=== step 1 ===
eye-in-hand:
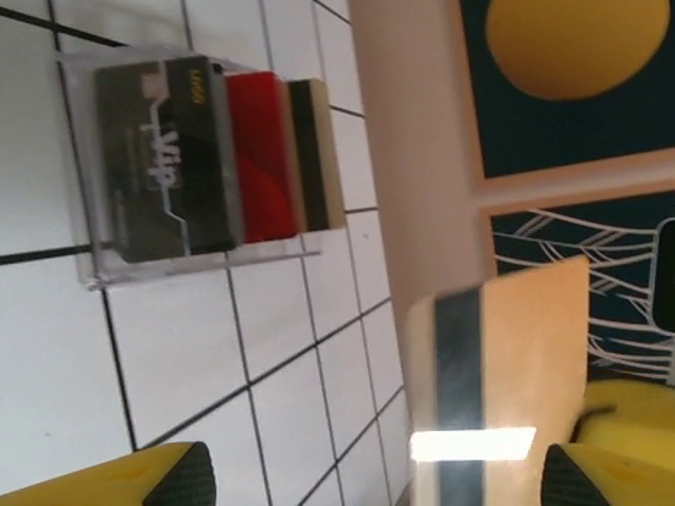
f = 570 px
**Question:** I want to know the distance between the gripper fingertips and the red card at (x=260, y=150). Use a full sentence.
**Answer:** The distance separating the red card at (x=260, y=150) from the fingertips is 9.0 inches.

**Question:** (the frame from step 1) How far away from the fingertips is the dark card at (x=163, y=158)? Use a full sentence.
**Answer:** The dark card at (x=163, y=158) sits 8.2 inches from the gripper's fingertips.

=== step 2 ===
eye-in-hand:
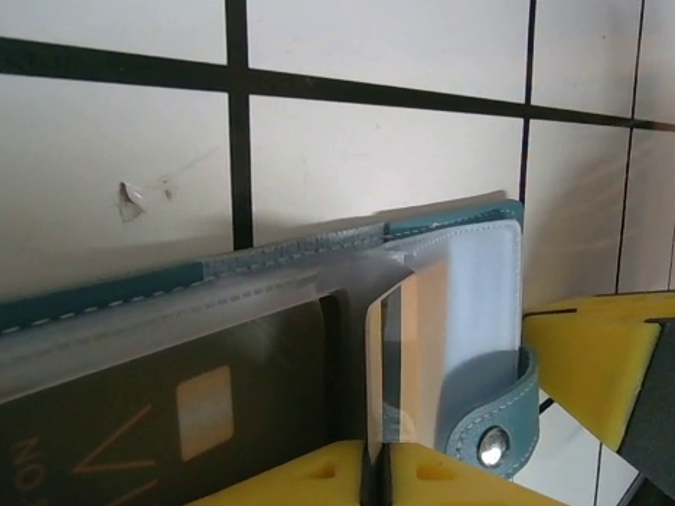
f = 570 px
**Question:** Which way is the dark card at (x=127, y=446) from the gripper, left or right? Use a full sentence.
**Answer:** The dark card at (x=127, y=446) is positioned to the gripper's left.

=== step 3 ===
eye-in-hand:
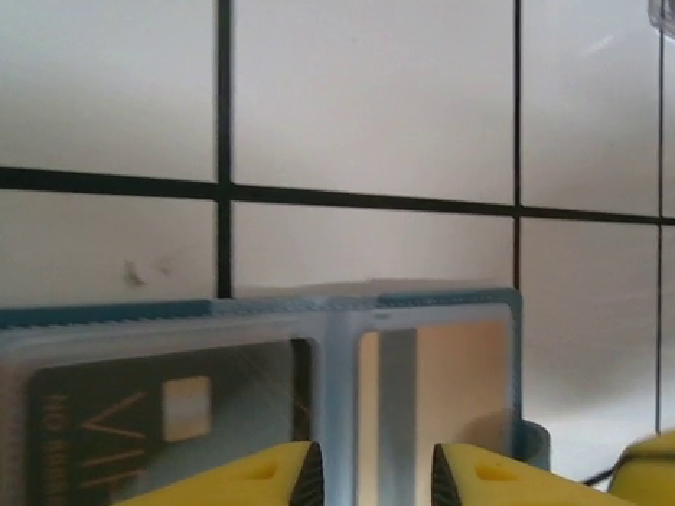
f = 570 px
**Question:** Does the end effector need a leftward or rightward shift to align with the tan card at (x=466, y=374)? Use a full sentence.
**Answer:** To line up with the tan card at (x=466, y=374), the gripper must shift right.

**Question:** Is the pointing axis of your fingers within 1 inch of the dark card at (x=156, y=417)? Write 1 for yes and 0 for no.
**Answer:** 0

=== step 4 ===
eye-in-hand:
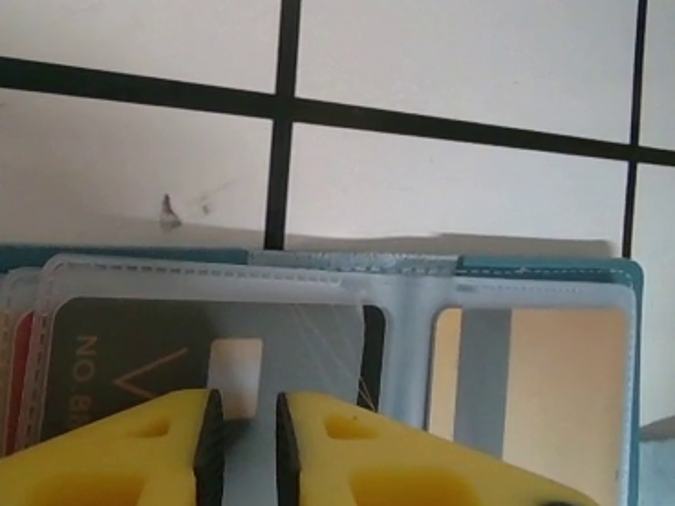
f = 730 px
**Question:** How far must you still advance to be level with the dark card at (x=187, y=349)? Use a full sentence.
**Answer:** The forward distance from the fingertips along the approach axis to the dark card at (x=187, y=349) is 0.3 inches.

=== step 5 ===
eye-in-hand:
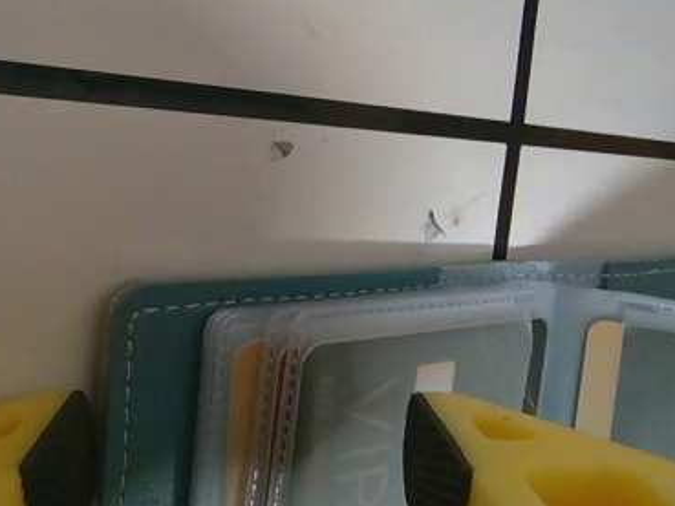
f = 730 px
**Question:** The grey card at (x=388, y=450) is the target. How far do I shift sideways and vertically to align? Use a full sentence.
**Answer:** To point right at the grey card at (x=388, y=450), I need to shift 0.9 inches to the right and 0.7 inches down.

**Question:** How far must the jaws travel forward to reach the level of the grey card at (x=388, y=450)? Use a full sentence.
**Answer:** Looking down the gripper's axis, the fingertips are behind the grey card at (x=388, y=450) by 0.4 inches.

